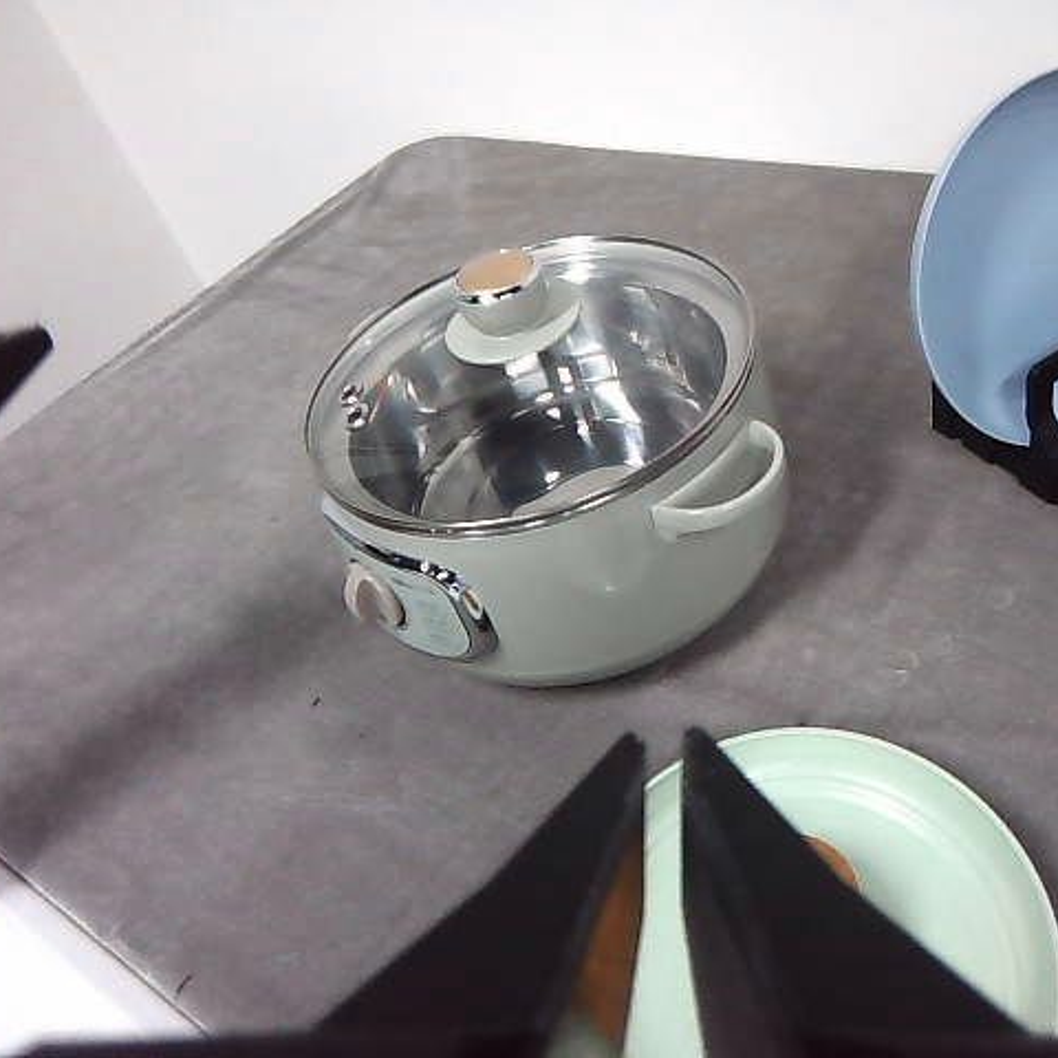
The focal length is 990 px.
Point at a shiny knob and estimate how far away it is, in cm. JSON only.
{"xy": [373, 605], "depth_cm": 49.0}
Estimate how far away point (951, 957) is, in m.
0.398
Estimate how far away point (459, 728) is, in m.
0.536
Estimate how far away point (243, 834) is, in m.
0.517
